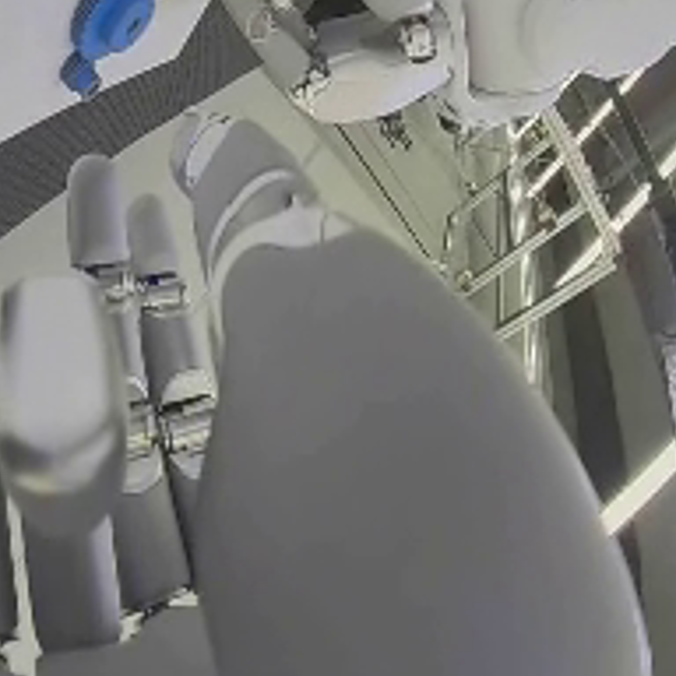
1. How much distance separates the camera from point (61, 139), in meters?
0.310
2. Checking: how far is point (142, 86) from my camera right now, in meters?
0.382
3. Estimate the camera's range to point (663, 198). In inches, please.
26.6
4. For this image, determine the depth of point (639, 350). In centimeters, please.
253.8
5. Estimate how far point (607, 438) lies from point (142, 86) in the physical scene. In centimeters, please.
283.6
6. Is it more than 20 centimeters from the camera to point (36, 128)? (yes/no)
yes
